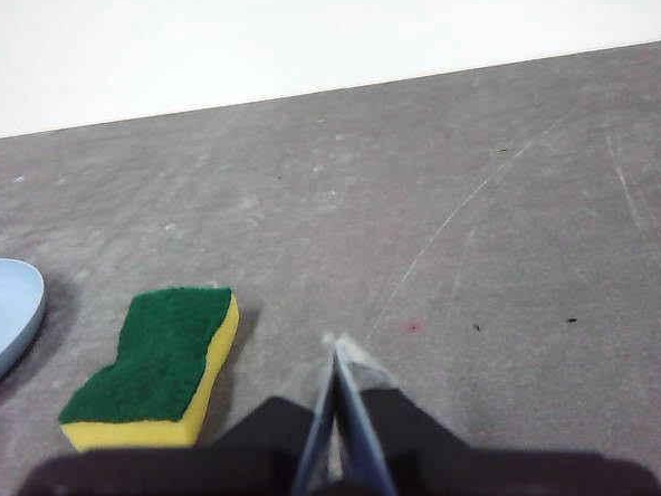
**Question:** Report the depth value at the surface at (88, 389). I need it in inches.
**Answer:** 10.5 inches from the camera.

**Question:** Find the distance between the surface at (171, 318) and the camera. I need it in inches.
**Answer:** 11.9 inches from the camera.

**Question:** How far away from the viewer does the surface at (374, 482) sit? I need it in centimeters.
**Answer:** Estimated at 8.2 centimeters.

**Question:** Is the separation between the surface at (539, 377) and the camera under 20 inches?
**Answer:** Yes

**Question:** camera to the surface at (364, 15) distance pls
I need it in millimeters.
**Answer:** Maybe 690 millimeters.

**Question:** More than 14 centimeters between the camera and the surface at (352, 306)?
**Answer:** Yes

